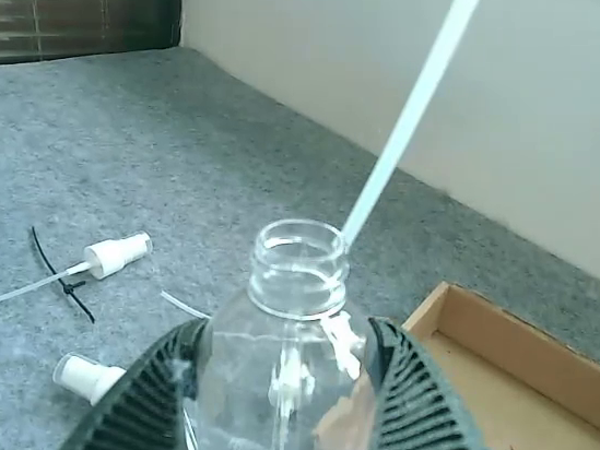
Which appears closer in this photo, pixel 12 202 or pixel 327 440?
pixel 327 440

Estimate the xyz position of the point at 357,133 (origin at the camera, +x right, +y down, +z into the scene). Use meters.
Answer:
(0.066, -0.104, 0.565)

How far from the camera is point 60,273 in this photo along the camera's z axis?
0.32 m

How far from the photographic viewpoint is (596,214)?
42.0 centimetres

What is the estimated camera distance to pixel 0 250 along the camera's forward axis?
33.8cm

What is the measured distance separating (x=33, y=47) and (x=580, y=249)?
0.64 meters

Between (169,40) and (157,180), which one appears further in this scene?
(169,40)

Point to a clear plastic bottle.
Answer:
[281,390]

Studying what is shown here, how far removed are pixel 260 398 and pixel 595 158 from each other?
40.6cm

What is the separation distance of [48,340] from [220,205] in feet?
0.58

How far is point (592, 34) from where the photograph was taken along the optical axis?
1.254 feet

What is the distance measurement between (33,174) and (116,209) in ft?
0.27

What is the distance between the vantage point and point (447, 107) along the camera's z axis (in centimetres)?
48.2

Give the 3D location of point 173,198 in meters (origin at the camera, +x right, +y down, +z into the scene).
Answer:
(-0.107, -0.023, 0.420)

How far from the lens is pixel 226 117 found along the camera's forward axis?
565 millimetres

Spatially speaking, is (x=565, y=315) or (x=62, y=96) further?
(x=62, y=96)

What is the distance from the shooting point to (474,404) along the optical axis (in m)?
0.29

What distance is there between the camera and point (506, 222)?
47.4 centimetres
